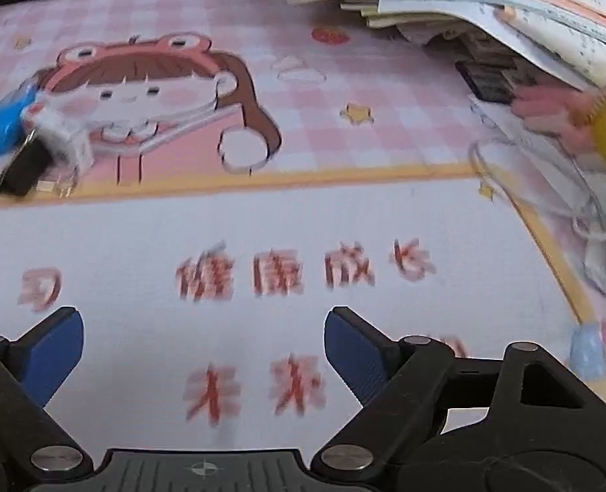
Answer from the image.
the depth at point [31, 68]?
approx. 363 millimeters

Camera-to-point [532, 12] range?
approx. 339 millimeters

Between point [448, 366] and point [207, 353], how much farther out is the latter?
approx. 127 millimeters

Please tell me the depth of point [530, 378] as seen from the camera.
approx. 86 millimeters

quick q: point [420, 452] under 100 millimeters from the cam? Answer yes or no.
yes

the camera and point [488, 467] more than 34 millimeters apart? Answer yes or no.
yes

